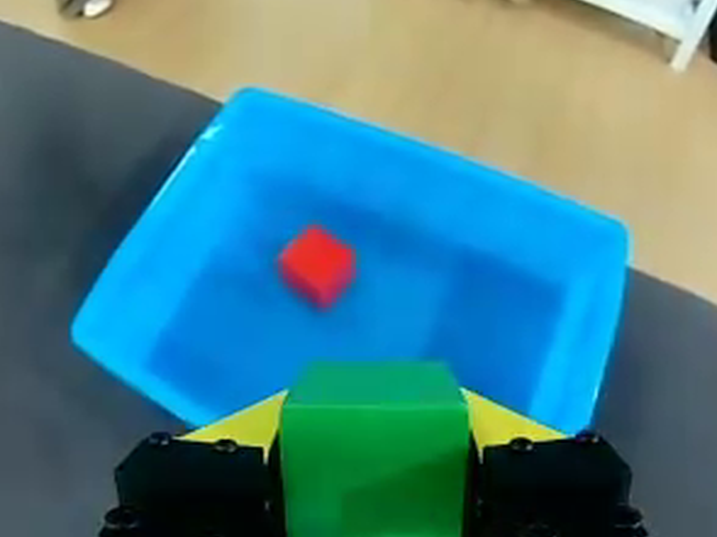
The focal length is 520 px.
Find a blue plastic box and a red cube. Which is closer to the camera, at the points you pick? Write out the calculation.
Blue plastic box: pixel (493, 277), depth: about 30.2 cm
Red cube: pixel (313, 264), depth: about 27.1 cm
Depths: 27.1 < 30.2
Answer: red cube
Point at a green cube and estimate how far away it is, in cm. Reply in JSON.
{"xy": [374, 435], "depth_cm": 9.2}
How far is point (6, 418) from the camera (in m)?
0.238
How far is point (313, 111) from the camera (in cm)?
27.4
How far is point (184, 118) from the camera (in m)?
0.367
